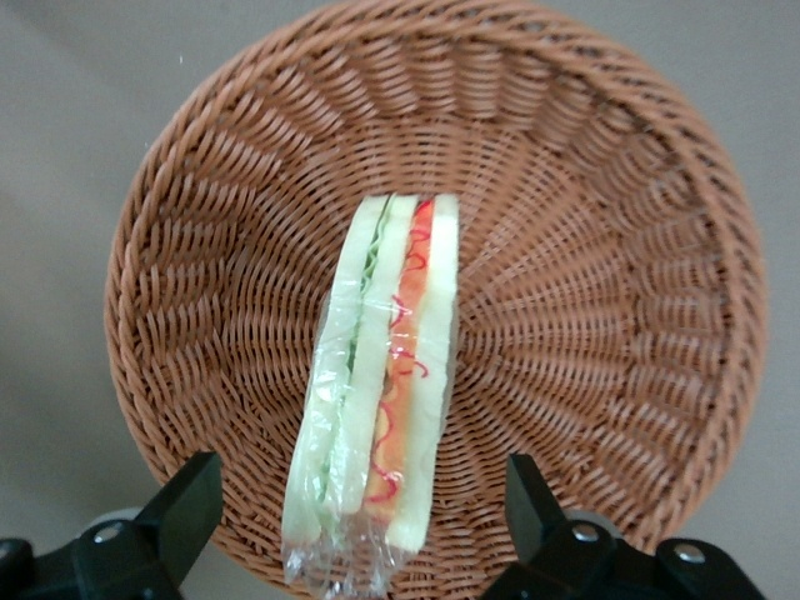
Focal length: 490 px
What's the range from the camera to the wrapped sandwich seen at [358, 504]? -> ~154 mm
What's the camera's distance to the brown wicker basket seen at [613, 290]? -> ~247 mm
